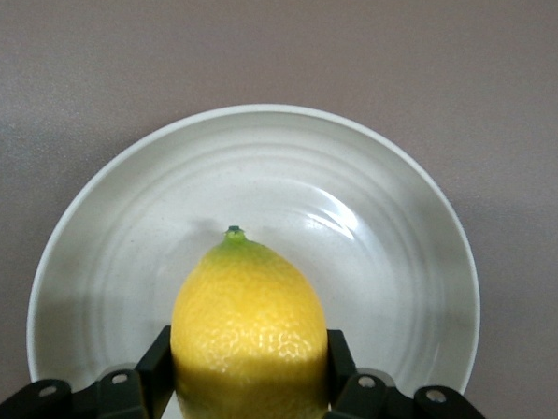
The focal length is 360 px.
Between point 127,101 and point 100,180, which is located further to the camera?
point 127,101

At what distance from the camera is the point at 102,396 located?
102 millimetres

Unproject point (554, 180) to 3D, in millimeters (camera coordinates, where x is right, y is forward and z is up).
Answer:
(151, 198, 16)

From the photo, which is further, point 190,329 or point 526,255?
point 526,255

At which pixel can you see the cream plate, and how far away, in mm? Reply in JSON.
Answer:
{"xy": [366, 195], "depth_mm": 168}

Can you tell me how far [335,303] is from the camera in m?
0.176

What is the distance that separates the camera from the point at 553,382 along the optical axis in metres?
0.210

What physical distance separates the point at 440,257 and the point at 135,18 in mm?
177

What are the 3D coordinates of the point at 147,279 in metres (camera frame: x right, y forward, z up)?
(-0.060, 0.162, -0.032)

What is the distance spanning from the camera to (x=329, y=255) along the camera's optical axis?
0.571 feet

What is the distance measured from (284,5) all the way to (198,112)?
0.210 ft

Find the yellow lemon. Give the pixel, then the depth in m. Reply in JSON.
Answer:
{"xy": [250, 308], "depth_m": 0.125}

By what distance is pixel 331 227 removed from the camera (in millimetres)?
172

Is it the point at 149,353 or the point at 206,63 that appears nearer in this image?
the point at 149,353

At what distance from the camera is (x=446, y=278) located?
17.2cm

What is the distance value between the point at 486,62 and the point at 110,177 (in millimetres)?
189

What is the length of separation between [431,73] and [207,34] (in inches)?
4.37

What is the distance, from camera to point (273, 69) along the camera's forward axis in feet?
0.562

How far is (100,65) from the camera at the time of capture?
0.160 m
